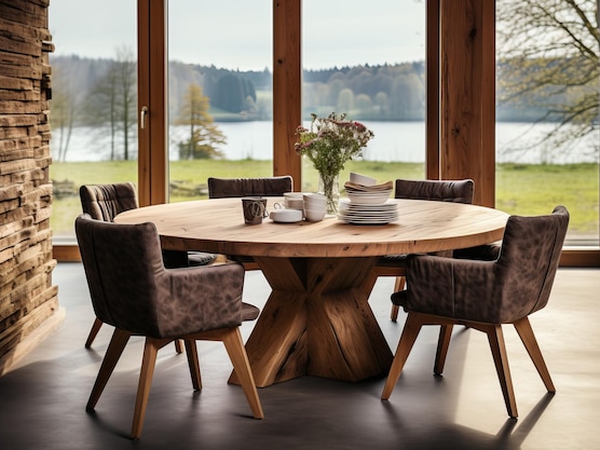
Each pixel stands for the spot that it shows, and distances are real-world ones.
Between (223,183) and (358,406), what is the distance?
2.21 meters

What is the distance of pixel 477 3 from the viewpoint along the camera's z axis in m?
7.04

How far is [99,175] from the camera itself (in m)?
7.39

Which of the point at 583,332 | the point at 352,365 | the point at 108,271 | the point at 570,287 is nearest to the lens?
the point at 108,271

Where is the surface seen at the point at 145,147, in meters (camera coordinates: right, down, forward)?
(-1.21, -0.61, 7.32)

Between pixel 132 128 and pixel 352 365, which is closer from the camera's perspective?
pixel 352 365

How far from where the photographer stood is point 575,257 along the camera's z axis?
719 centimetres

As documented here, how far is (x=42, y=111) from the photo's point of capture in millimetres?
4982

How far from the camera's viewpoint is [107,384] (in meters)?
4.04

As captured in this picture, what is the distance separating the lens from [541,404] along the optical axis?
12.3 feet

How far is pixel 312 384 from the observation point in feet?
13.2

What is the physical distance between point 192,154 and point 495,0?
8.58 ft

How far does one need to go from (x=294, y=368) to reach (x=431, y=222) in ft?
2.86

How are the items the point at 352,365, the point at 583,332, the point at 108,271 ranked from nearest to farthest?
the point at 108,271 → the point at 352,365 → the point at 583,332

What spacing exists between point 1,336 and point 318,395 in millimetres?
1528

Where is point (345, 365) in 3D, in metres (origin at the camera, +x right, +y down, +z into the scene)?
(0.20, 0.61, 4.06)

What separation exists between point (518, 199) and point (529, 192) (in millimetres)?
94

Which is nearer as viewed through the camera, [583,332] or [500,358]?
[500,358]

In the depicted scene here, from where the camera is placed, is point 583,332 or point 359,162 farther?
point 359,162

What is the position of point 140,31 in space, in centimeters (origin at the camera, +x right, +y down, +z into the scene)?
(-123, -149, 722)

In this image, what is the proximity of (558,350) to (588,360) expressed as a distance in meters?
0.23

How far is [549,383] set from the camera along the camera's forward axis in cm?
389

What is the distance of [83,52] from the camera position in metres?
7.30
